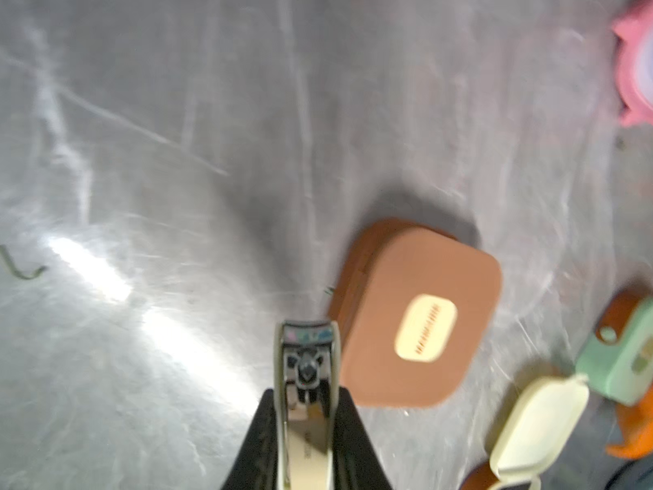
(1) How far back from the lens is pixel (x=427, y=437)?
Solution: Its depth is about 9.7 in.
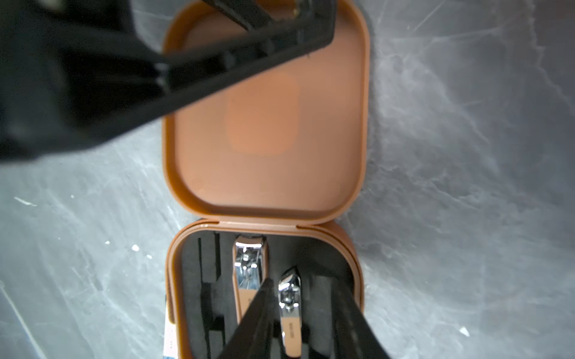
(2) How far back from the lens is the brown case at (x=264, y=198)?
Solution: Its depth is about 4.1 in.
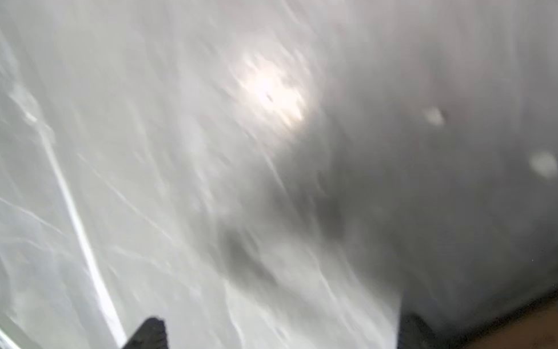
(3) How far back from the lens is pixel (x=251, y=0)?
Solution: Its depth is about 3.1 in.
